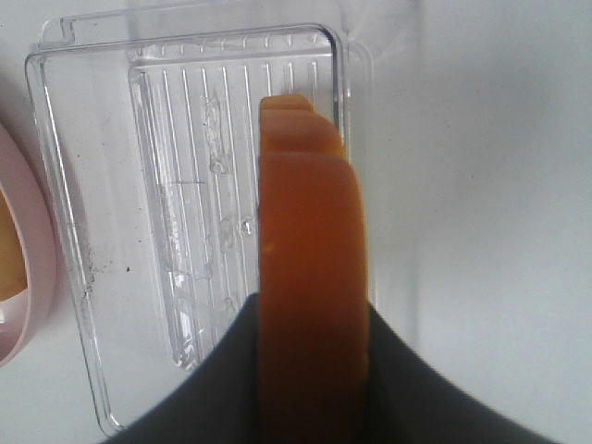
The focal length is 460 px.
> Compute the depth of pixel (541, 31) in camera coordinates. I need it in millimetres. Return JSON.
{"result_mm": 162}
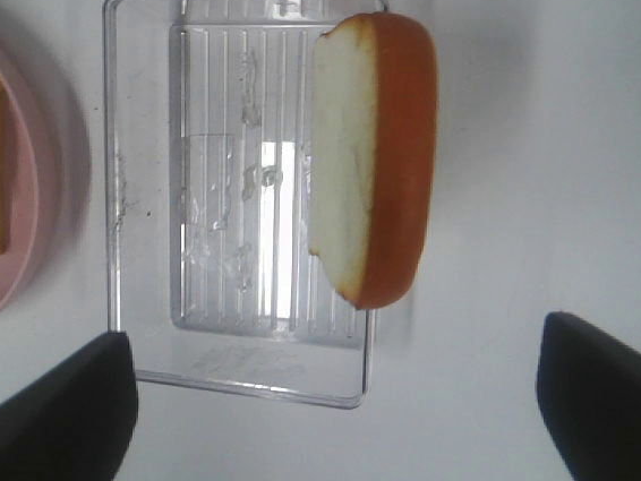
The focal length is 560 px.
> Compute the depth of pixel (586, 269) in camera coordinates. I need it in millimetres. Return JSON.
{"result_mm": 287}
